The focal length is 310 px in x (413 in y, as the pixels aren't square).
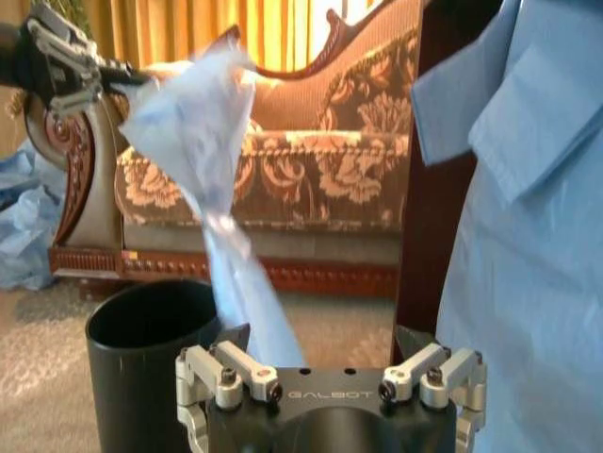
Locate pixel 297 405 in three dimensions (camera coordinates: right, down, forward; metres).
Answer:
(-0.003, 0.052, 0.121)

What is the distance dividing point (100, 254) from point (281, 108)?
105.2 cm

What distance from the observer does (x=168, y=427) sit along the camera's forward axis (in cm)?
46.9

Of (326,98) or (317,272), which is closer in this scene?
(317,272)

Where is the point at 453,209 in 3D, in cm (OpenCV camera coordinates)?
(29.8, -3.5, 61.1)

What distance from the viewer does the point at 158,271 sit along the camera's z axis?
3.472 feet

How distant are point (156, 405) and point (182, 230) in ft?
2.079

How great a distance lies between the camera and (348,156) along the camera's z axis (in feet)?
3.002

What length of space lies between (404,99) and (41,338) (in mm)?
1558

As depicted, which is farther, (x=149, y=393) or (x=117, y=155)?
(x=117, y=155)

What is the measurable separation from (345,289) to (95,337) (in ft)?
2.371

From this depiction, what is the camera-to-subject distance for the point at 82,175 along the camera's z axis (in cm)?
100.7

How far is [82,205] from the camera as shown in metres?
1.031

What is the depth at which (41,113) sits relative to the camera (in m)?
0.978

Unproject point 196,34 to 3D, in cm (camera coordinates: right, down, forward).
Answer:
(-86.8, -118.7, 244.5)

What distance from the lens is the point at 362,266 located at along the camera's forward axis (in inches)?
40.50

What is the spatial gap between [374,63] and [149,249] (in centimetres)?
119.1

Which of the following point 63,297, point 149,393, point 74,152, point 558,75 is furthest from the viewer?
point 63,297

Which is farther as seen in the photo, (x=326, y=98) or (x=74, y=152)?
(x=326, y=98)

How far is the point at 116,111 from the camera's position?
100.4 cm

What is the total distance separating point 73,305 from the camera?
109.3 centimetres

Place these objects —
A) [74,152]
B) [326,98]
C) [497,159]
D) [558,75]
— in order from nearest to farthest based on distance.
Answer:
[558,75], [497,159], [74,152], [326,98]

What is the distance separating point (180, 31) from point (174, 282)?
233.8 centimetres
